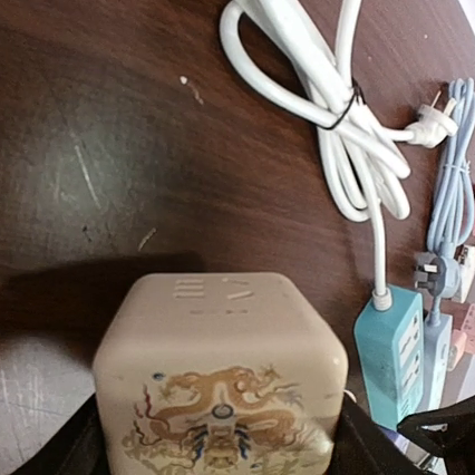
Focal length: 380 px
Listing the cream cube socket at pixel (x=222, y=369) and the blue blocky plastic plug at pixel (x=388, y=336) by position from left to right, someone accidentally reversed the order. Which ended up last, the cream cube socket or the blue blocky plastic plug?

the cream cube socket

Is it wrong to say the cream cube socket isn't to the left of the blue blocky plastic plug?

yes

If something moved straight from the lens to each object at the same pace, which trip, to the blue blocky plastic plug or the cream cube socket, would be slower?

the blue blocky plastic plug

